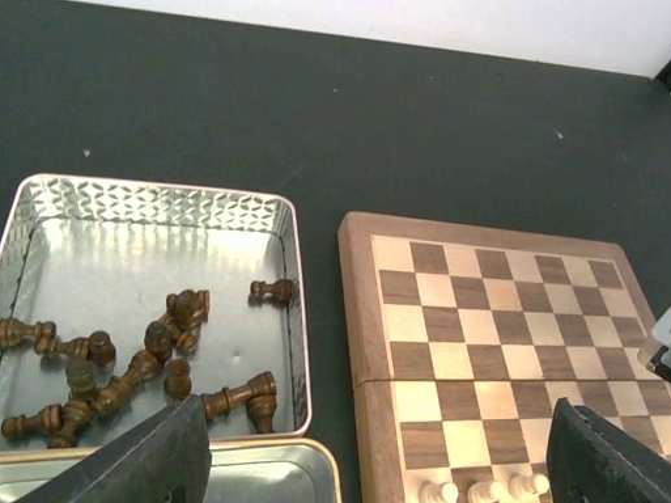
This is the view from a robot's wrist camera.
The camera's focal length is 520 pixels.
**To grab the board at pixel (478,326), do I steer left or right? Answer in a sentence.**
Relative to the end effector, the board falls on the right.

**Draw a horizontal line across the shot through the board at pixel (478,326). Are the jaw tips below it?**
Yes.

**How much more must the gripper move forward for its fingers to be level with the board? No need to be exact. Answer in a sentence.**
Looking down the gripper's axis, the fingertips are behind the board by 26 centimeters.

